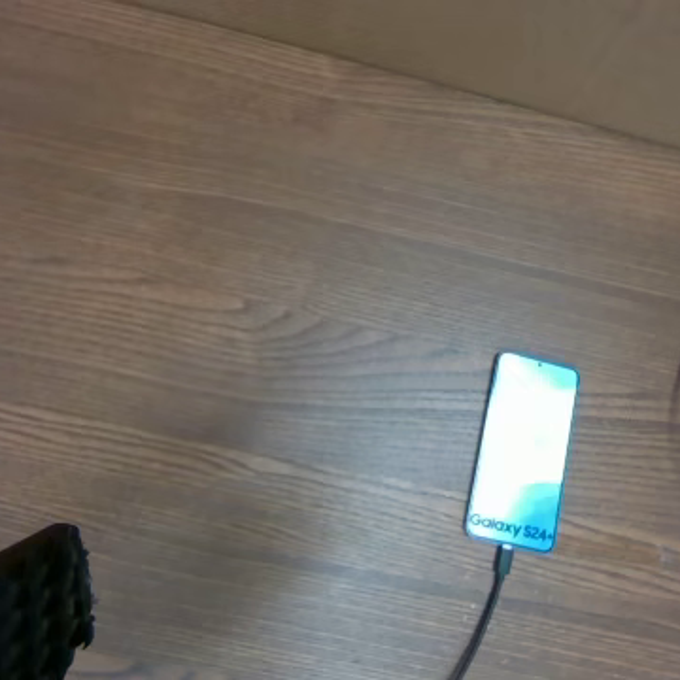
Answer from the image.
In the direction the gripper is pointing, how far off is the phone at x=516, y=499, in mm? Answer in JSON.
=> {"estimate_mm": 325}
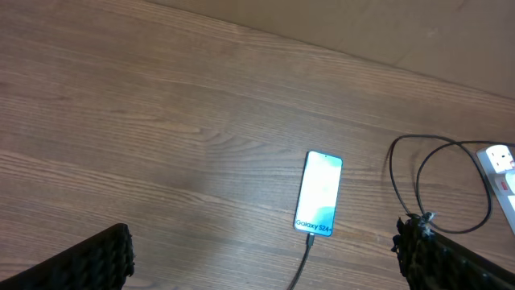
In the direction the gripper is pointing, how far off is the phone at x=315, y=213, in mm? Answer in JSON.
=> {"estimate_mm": 324}
